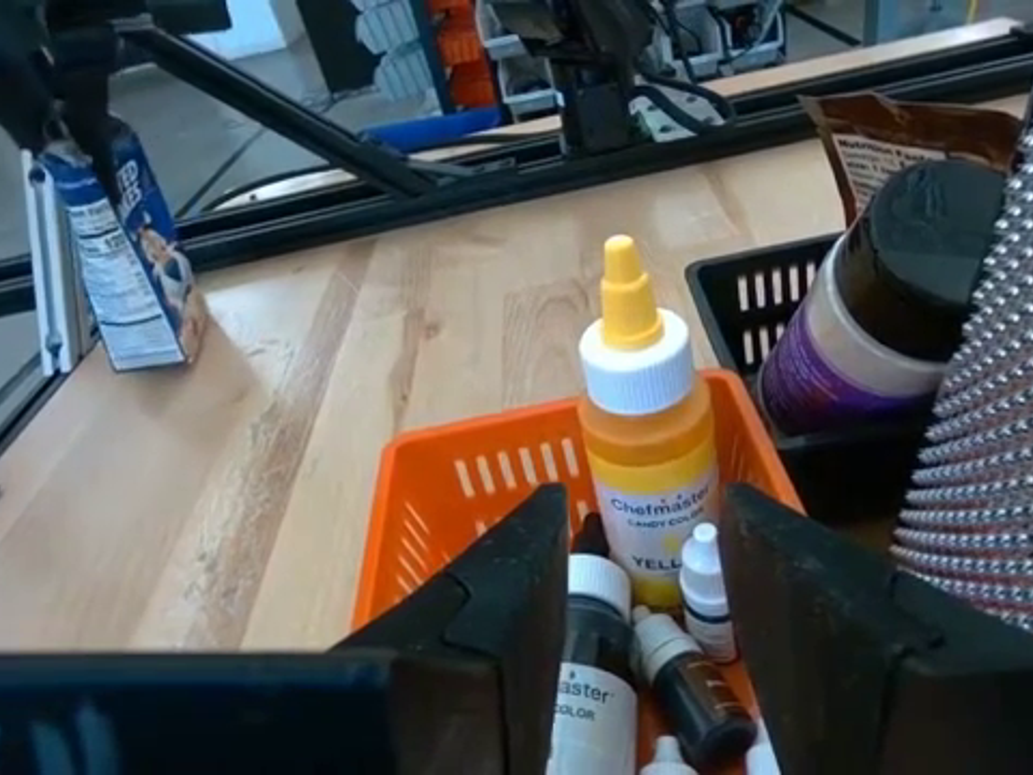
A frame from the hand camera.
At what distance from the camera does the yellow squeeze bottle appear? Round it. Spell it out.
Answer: seven inches
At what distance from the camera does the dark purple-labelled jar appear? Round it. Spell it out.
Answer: six inches
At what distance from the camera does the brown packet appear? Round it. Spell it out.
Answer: eight inches
